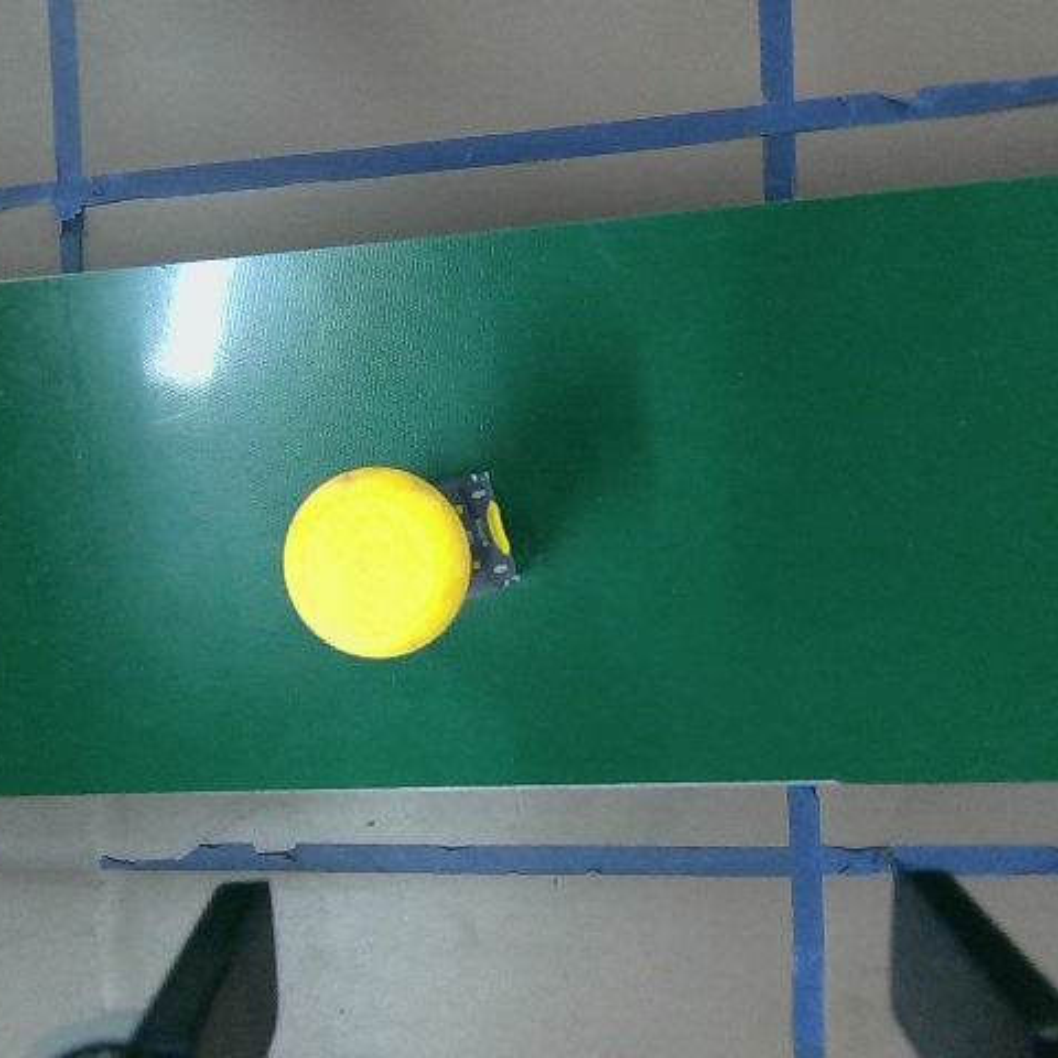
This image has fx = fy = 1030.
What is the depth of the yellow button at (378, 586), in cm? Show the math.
Physical span ≈ 4.0 cm
Opposite edges: (378, 468), (378, 657)
Span in the image = 657 - 468 = 189 px
Depth = focal length × physical span / span in the image = 1030 × 4.0 / 189 = 21.8 cm
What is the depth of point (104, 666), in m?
0.295
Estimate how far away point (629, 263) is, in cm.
26.5
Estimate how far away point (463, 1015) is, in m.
0.360
